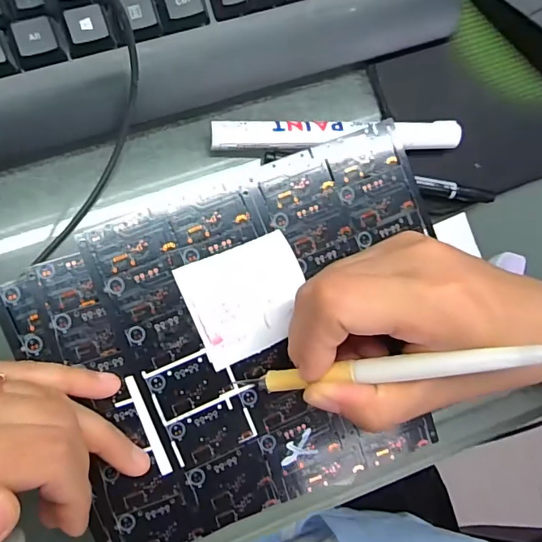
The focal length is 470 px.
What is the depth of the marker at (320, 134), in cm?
26.6
